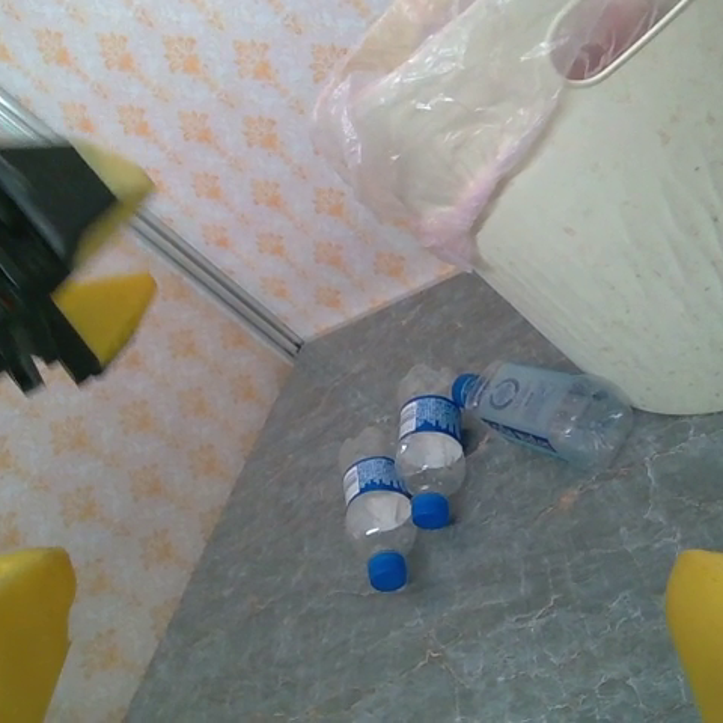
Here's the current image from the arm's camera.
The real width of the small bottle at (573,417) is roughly 5.8 cm.
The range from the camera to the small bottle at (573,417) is 39.9 cm.
